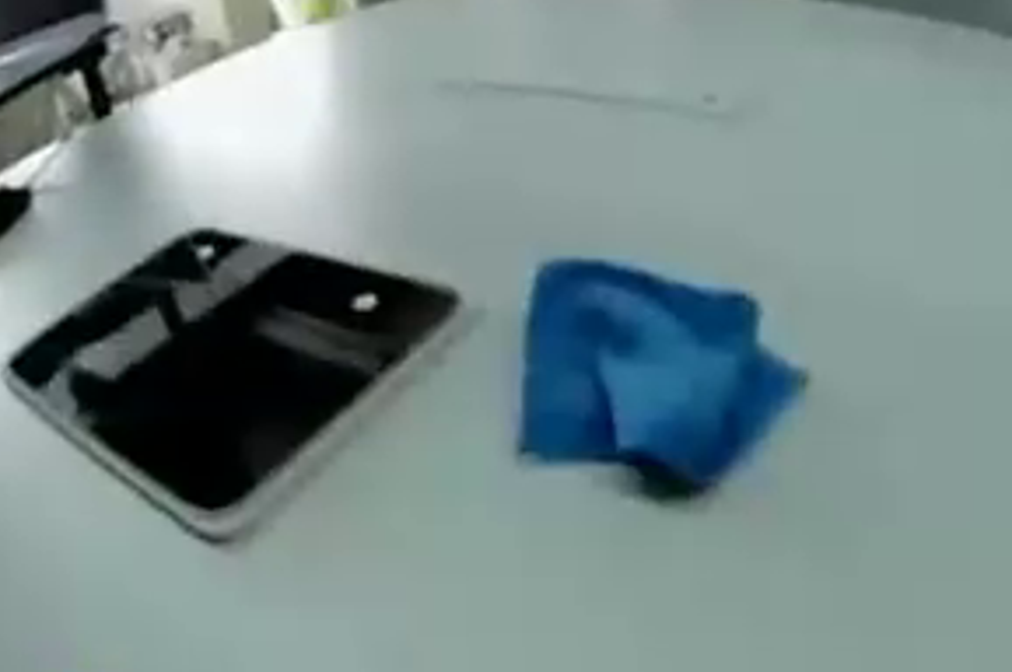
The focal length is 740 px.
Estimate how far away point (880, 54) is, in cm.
66.7
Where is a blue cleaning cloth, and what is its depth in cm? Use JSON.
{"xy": [653, 376], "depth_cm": 26.1}
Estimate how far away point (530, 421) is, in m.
0.271
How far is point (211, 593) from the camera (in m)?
0.228
